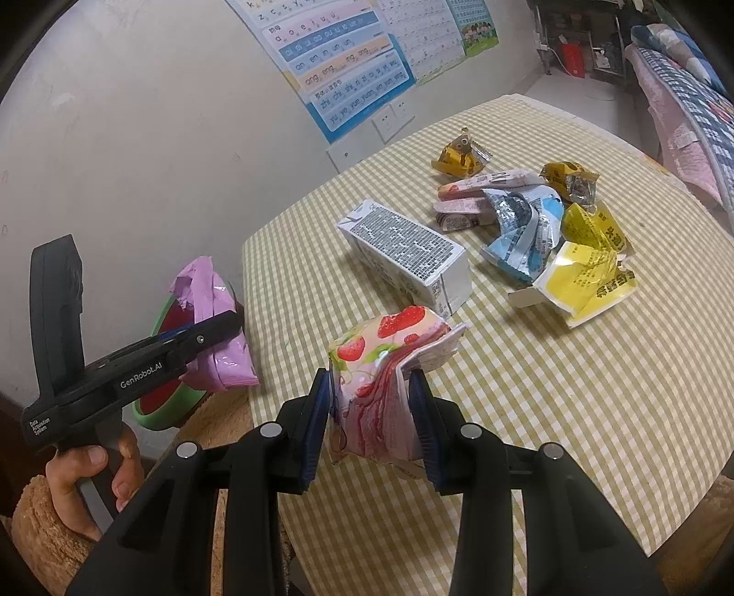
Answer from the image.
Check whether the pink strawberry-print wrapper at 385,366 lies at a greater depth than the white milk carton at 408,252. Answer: No.
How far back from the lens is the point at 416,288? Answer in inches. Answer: 7.2 in.
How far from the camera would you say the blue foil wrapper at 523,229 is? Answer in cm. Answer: The camera is 17.6 cm from the blue foil wrapper at 523,229.
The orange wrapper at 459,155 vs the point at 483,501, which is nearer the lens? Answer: the point at 483,501
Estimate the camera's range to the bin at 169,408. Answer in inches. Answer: The camera is 9.5 in from the bin at 169,408.
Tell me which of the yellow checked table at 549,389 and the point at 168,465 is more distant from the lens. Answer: The more distant is the yellow checked table at 549,389.
